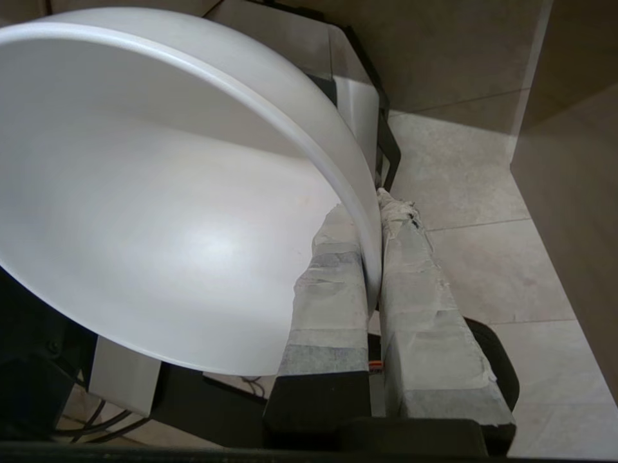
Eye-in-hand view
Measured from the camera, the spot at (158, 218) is 194 millimetres away.
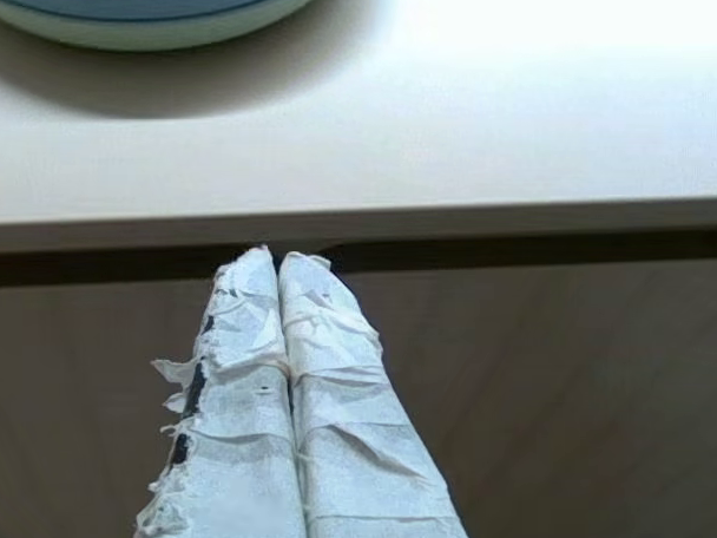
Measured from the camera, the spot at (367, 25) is 296 millimetres away.
